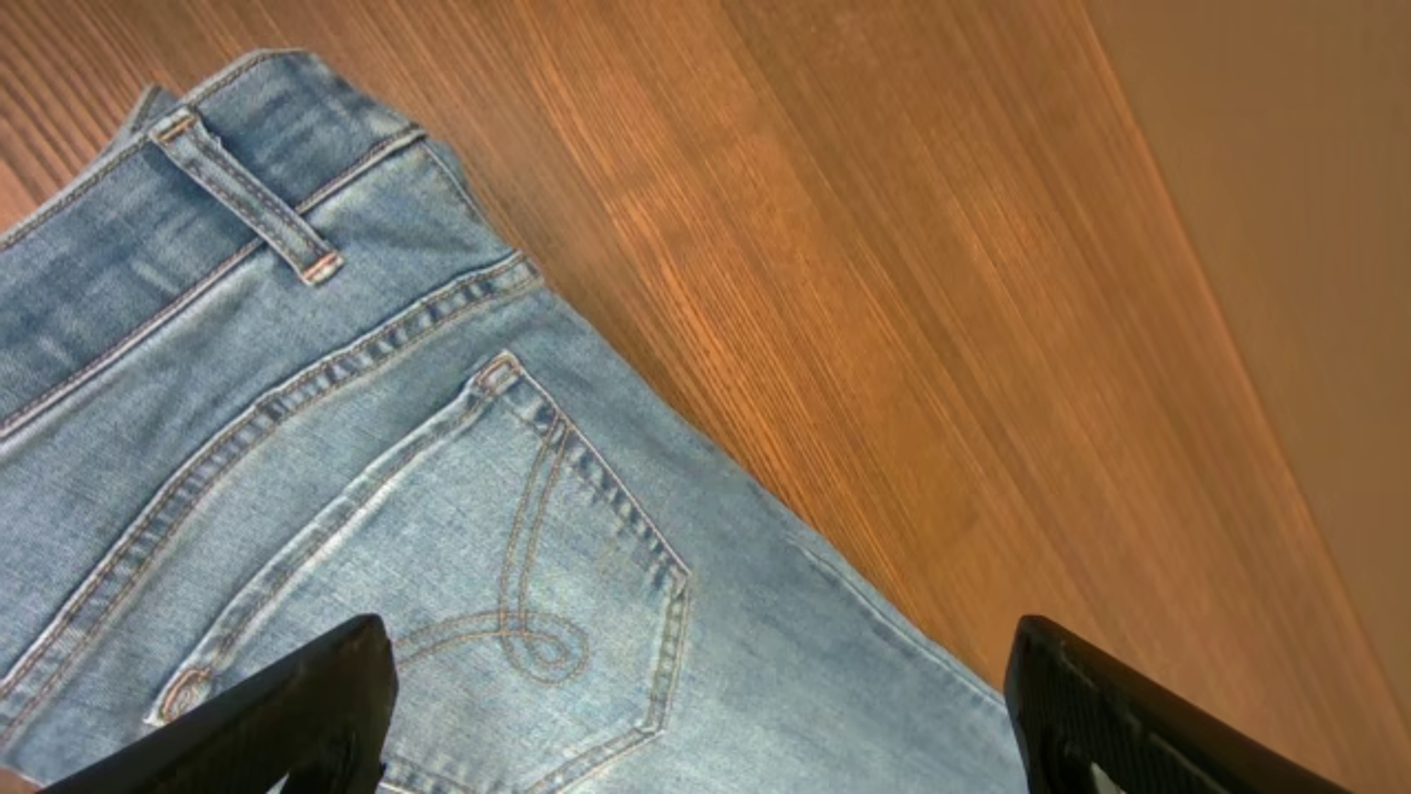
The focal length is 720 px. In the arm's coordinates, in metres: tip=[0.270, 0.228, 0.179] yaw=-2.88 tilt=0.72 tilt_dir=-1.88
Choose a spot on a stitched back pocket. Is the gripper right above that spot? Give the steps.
Stitched back pocket: pixel (488, 539)
Where the gripper would land: (482, 545)
Gap right in the picture ≈ 0.001 m
Gap up in the picture ≈ 0.002 m
Picture right, in the arm's axes = (cos(yaw), sin(yaw)) = (cos(-2.88), sin(-2.88)) = (-0.966, -0.259)
Picture up, in the arm's axes = (-sin(yaw), cos(yaw)) = (0.259, -0.966)
Move = gap right · picture right + gap up · picture up = 0.001 · (-0.966, -0.259) + 0.002 · (0.259, -0.966) = (0.000, -0.002) m
New position = tip + move = (0.270, 0.228) + (0.000, -0.002) = (0.270, 0.226) m
Length of the move = √(0.000² + (-0.002)²) = 0.002 m
Lined up (within 0.02 m)? 0.002 < 0.02, so yes
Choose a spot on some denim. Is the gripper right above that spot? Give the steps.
Denim: pixel (331, 431)
Where the gripper would land: (482, 545)
Gap right in the picture ≈ -0.054 m
Gap up in the picture ≈ 0.040 m
Picture right, in the arm's axes = (cos(yaw), sin(yaw)) = (cos(-2.88), sin(-2.88)) = (-0.966, -0.259)
Picture up, in the arm's axes = (-sin(yaw), cos(yaw)) = (0.259, -0.966)
Move = gap right · picture right + gap up · picture up = -0.054 · (-0.966, -0.259) + 0.040 · (0.259, -0.966) = (0.063, -0.025) m
New position = tip + move = (0.270, 0.228) + (0.063, -0.025) = (0.333, 0.203) m
Length of the move = √(0.063² + (-0.025)²) = 0.068 m
Lined up (within 0.02 m)? 0.068 ≥ 0.02, so no
